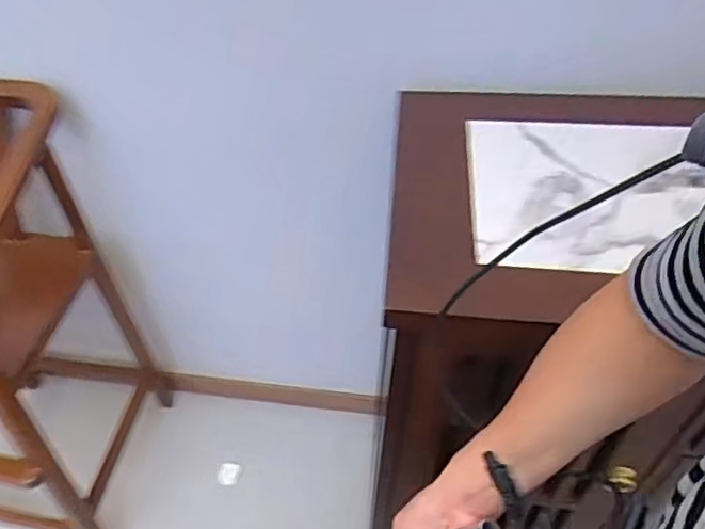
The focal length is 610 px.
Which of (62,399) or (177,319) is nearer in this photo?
(177,319)

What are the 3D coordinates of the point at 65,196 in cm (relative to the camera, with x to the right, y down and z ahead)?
(-47.7, -11.2, 96.6)

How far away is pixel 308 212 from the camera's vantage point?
109.4cm

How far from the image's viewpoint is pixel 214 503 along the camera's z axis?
1275 mm

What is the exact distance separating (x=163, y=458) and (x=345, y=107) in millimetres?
886

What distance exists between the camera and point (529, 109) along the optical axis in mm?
915

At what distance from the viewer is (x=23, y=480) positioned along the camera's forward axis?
0.964m

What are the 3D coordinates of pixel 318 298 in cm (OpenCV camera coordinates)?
(-7.6, 7.1, 126.3)

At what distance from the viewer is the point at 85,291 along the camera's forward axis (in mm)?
1336

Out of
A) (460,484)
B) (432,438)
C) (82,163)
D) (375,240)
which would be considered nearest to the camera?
(460,484)

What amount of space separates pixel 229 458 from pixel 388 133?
0.813 meters

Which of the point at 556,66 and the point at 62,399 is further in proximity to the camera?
the point at 62,399

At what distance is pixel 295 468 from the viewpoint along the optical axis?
1.352 m

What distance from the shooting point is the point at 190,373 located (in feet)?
4.595

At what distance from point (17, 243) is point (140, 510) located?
23.77 inches

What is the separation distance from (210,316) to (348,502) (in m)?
0.504

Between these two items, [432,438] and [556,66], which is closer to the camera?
[556,66]

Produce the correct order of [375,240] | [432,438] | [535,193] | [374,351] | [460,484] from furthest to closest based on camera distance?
1. [374,351]
2. [375,240]
3. [432,438]
4. [535,193]
5. [460,484]

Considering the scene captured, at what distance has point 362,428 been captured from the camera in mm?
1436

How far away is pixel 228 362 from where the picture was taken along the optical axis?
138.6 centimetres

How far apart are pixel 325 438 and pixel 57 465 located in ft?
2.023

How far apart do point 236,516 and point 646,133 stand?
40.56 inches

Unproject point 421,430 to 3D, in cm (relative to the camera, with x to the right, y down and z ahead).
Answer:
(9.6, 24.3, 90.7)
